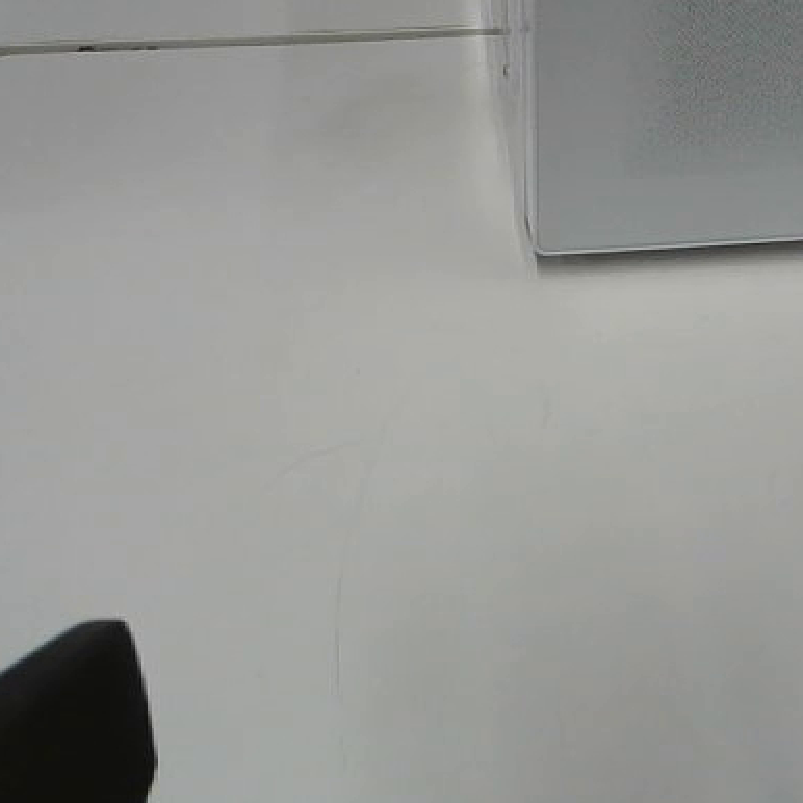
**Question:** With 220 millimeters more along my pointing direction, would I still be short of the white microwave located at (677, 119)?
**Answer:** yes

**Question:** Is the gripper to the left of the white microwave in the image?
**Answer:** yes

